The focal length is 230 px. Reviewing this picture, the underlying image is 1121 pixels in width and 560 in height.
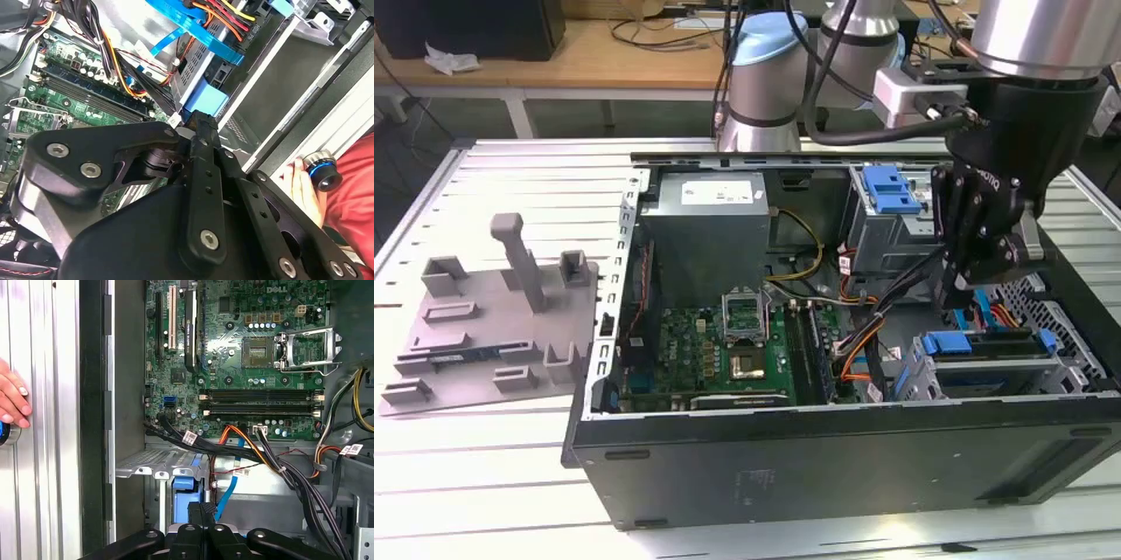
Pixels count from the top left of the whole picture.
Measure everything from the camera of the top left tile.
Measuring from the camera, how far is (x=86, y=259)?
5.2 centimetres

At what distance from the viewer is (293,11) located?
0.160m

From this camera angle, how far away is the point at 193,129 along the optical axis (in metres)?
0.139

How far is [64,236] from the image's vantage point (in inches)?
2.48

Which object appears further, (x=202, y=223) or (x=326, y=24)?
(x=326, y=24)

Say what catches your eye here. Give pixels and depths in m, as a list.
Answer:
- blue-ringed knob (322,170): 0.422 m

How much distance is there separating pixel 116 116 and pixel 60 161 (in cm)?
26.8

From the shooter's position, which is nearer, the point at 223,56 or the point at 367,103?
the point at 223,56

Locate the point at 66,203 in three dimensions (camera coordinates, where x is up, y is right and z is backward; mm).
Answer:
(-19, -36, -68)

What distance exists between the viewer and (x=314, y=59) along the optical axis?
204 mm

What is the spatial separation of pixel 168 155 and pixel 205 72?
100 millimetres

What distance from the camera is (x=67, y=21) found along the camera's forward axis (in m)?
0.264

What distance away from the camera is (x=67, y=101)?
311mm

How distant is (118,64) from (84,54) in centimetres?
6.4

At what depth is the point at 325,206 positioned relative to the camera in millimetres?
467

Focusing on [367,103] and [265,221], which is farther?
[367,103]

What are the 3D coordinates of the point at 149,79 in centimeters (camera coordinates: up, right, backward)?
(6.7, -4.1, -26.2)

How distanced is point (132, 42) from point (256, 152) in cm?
21.4
